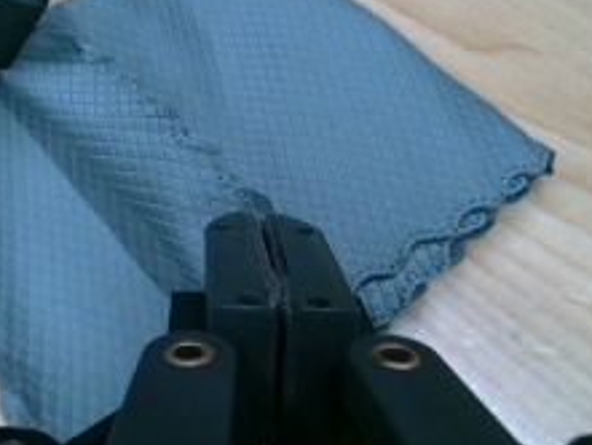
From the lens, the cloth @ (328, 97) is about 14.4 cm away.
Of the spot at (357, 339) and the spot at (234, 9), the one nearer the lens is the spot at (357, 339).
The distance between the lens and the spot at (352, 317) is 7.5 cm.
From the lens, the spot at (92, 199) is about 12.0 cm away.
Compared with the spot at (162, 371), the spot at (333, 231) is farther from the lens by 5.4 cm.
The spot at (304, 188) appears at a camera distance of 12.6 cm.
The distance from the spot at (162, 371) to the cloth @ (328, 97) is 9.6 cm.
